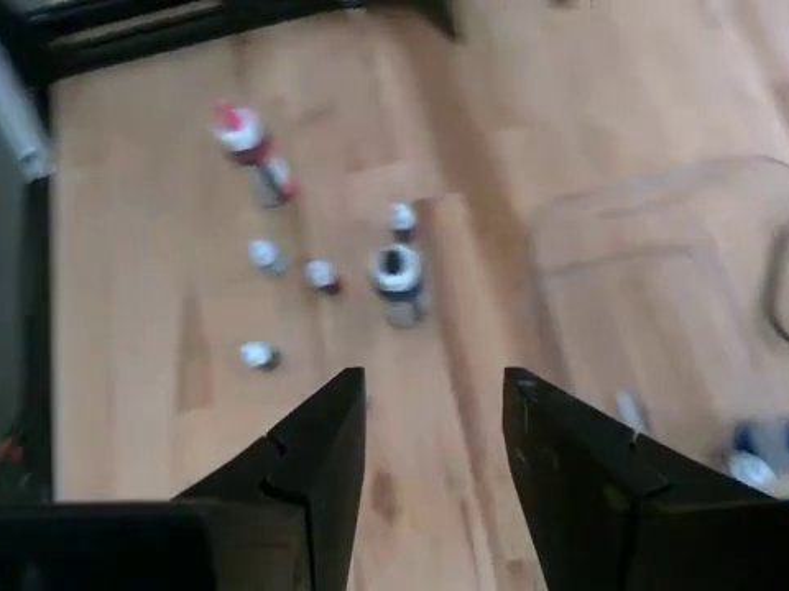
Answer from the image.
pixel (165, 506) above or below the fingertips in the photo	below
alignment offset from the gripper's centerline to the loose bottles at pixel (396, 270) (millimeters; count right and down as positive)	(-6, 46)
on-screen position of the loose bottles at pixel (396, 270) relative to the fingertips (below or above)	above
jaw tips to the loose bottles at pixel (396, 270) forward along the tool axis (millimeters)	223
